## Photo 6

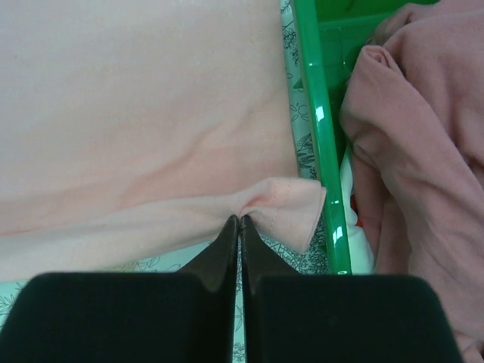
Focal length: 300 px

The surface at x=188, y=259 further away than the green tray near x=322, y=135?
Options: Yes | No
Yes

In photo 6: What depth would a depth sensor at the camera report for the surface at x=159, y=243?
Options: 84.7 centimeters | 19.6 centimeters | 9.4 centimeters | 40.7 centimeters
19.6 centimeters

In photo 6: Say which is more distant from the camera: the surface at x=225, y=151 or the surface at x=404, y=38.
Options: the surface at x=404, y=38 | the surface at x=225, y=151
the surface at x=225, y=151

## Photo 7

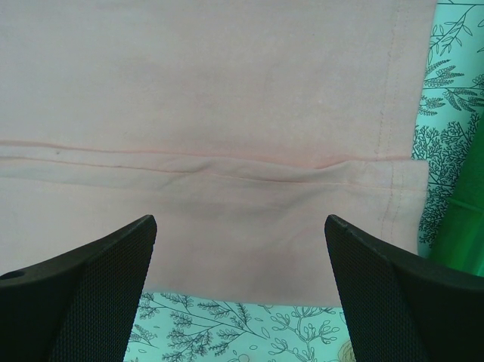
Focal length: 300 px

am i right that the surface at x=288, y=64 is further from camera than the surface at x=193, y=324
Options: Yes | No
No

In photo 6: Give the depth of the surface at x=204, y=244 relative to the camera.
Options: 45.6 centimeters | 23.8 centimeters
23.8 centimeters

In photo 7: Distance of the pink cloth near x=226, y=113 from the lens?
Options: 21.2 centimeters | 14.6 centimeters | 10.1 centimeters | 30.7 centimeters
21.2 centimeters

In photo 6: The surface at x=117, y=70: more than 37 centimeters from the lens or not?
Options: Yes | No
No

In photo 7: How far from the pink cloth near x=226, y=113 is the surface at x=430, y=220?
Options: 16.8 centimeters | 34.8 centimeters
16.8 centimeters

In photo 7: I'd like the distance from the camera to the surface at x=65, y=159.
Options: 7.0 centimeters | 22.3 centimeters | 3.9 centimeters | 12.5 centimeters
22.3 centimeters

